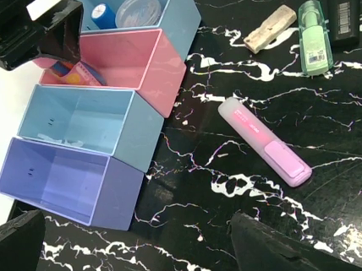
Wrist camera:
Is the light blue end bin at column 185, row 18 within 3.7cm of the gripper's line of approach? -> nope
